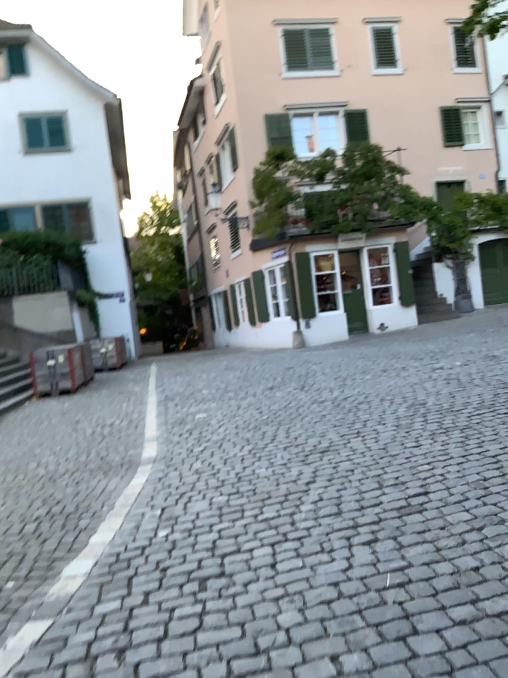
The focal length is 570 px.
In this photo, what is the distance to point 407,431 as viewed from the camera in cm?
495

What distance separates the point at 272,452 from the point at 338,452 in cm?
60

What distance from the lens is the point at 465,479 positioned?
3744 millimetres

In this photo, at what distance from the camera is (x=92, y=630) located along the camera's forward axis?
2.55 m

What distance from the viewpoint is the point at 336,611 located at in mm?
2439

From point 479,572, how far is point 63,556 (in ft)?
7.75

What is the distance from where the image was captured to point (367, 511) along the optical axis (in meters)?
3.47

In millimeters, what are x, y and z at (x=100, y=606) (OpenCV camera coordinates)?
(-741, 1336, 2771)

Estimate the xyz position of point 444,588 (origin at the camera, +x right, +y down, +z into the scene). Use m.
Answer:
(0.85, 1.14, 2.53)

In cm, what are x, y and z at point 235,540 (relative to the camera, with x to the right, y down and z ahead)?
(-10, 122, 332)

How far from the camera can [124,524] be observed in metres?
3.84

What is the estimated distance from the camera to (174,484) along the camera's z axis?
450cm

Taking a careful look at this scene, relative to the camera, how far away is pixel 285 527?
3406mm

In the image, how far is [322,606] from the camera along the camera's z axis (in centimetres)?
249
